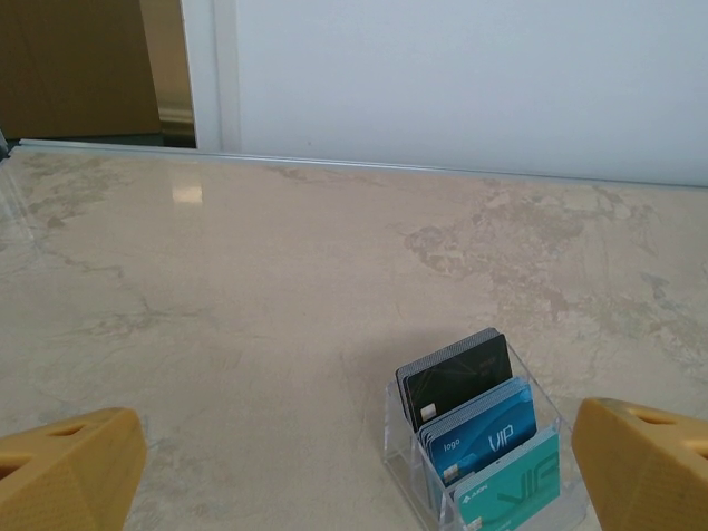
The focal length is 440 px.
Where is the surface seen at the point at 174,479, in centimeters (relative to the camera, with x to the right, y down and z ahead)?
(-11.5, 13.7, 27.6)

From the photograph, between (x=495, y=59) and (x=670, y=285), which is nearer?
(x=670, y=285)

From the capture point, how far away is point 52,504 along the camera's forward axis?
2.69 inches

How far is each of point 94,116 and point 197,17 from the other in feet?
5.522

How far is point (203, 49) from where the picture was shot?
55.3 cm

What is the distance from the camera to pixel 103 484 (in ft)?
0.266

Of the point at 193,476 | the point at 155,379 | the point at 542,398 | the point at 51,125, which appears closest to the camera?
the point at 193,476

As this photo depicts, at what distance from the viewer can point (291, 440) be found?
0.305 metres

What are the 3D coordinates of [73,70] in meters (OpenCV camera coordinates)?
(-1.143, -0.791, 1.733)

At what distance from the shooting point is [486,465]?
10.78 inches

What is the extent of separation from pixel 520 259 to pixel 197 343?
13.69 inches

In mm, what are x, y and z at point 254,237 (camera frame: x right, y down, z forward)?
(-104, -30, 455)

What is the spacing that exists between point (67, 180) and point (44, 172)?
32 millimetres

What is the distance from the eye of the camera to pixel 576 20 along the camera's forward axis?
1.854ft

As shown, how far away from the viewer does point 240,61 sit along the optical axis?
56.8cm

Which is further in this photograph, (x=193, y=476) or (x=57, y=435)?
(x=193, y=476)

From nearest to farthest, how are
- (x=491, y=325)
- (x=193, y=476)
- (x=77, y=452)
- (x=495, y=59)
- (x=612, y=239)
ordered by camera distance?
(x=77, y=452), (x=193, y=476), (x=491, y=325), (x=612, y=239), (x=495, y=59)

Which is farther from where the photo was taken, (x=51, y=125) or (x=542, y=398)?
(x=51, y=125)

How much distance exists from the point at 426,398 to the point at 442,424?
1.9 centimetres

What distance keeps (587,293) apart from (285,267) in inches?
12.46

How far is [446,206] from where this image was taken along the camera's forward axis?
1.779ft

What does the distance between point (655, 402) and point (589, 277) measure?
0.151 metres

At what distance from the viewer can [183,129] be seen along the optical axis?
2.050 ft
